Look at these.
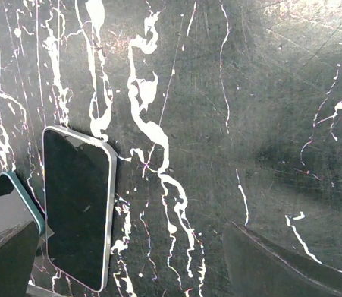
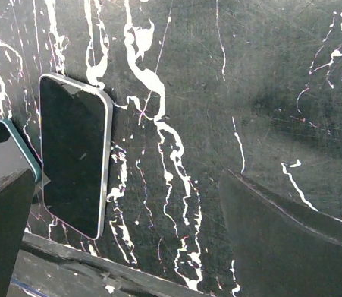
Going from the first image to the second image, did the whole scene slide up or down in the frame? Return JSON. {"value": "up"}
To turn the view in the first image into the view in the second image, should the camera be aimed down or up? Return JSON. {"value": "down"}
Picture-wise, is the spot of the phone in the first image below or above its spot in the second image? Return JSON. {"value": "below"}
